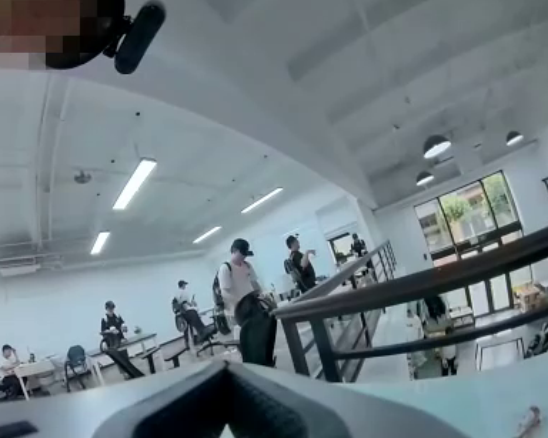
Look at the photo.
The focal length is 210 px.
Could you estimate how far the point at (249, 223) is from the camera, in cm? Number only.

640.1

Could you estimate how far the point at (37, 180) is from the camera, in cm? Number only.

193.5

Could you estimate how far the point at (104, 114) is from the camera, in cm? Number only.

213.4

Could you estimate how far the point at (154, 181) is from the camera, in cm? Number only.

388.7

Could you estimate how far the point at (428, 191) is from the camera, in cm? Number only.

617.1

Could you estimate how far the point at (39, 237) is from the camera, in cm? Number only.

276.3

